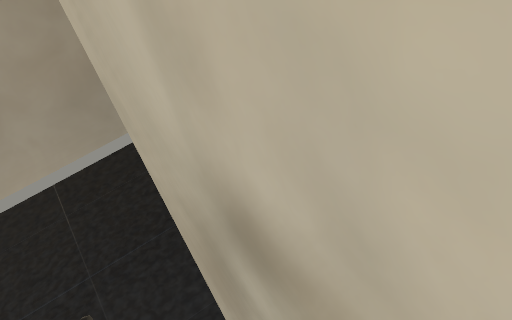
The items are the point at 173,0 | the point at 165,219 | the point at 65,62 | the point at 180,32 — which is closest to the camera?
the point at 173,0

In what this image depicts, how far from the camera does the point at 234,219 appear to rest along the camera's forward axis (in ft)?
1.811

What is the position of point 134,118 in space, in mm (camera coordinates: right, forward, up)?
(-254, 940, 87)

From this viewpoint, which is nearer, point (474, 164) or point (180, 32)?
point (474, 164)

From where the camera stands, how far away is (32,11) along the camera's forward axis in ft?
9.004

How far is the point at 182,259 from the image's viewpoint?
243.8cm

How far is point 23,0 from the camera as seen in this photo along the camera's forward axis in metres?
2.691

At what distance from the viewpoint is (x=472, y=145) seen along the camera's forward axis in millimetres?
140

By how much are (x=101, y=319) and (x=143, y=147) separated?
1518mm

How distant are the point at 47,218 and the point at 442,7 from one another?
3182 mm

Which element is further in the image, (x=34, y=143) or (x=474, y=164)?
(x=34, y=143)

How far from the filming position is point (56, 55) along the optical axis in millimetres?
2938

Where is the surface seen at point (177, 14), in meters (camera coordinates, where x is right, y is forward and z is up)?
(-0.057, 0.327, 0.106)

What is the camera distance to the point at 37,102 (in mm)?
3017

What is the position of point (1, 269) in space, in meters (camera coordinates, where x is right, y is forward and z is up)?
(-1.523, 2.686, -0.655)

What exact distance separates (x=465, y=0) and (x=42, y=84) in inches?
128.01

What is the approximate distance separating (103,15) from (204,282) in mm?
1879

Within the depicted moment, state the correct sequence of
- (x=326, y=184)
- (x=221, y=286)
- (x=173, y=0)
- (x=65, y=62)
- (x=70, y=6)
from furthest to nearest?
1. (x=65, y=62)
2. (x=221, y=286)
3. (x=70, y=6)
4. (x=173, y=0)
5. (x=326, y=184)

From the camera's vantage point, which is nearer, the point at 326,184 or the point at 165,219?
the point at 326,184

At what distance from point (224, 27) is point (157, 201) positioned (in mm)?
2656

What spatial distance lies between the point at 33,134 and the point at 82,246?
956mm

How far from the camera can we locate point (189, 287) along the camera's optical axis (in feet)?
7.524

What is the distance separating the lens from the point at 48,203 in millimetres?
3054
